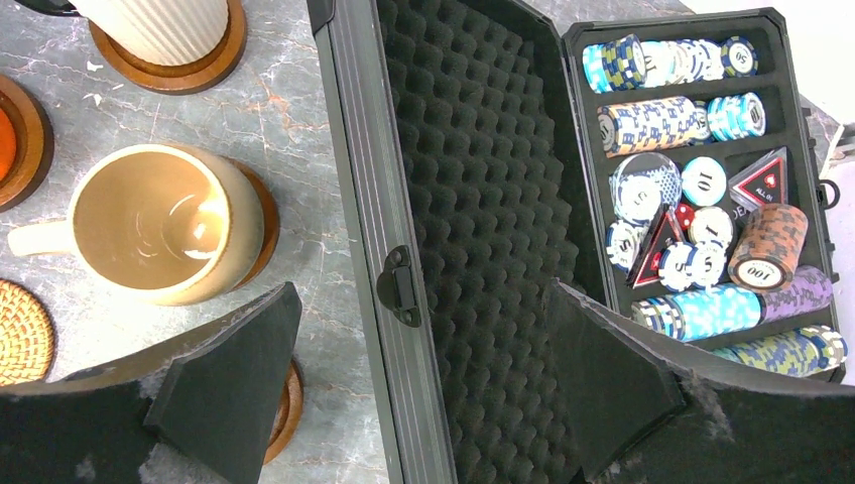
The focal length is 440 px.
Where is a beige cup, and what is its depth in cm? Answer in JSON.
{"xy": [161, 229], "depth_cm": 30.3}
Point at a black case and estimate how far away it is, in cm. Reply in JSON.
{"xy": [399, 355], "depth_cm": 18.6}
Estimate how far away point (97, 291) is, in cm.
32.3
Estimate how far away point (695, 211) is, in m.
0.35
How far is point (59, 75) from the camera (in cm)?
32.4
